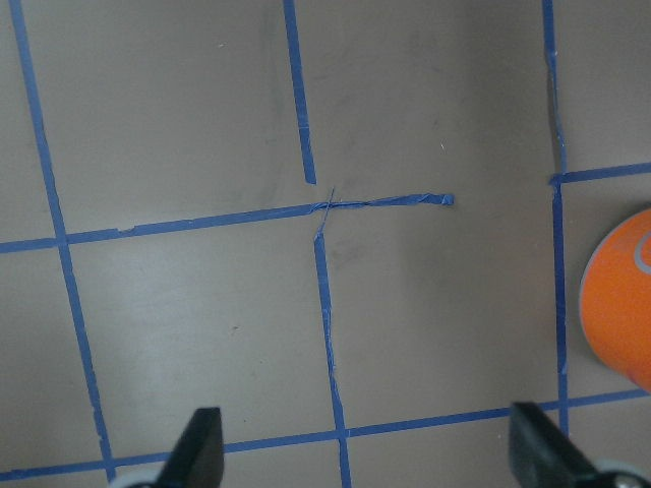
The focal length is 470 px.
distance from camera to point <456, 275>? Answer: 47 centimeters.
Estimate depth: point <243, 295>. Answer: It's roughly 46 centimeters from the lens.
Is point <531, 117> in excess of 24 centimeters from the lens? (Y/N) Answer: Y
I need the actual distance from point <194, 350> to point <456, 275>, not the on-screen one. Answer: roughly 27 centimeters
